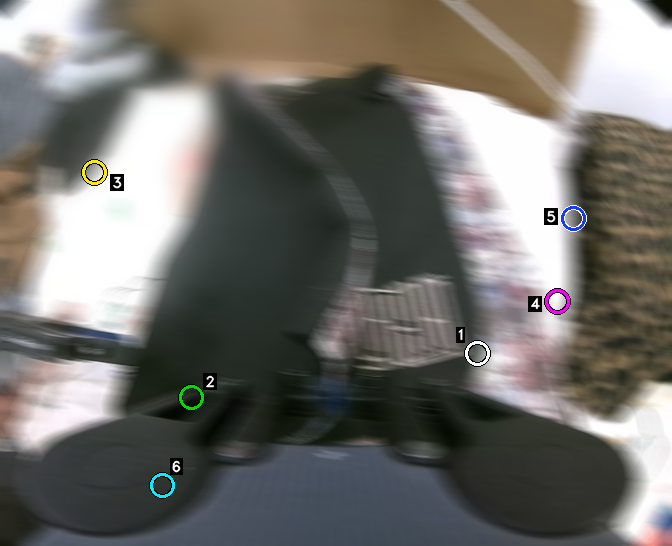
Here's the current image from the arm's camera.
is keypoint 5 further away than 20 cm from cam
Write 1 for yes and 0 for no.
1
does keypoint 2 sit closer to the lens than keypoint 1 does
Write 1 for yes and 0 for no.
1
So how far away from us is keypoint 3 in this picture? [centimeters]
roughly 45.9 cm
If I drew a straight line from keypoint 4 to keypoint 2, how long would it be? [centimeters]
roughly 30.9 cm
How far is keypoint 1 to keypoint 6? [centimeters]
roughly 26.6 cm
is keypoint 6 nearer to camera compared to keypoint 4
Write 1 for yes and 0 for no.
1
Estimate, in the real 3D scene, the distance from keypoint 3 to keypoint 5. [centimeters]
roughly 78.3 cm
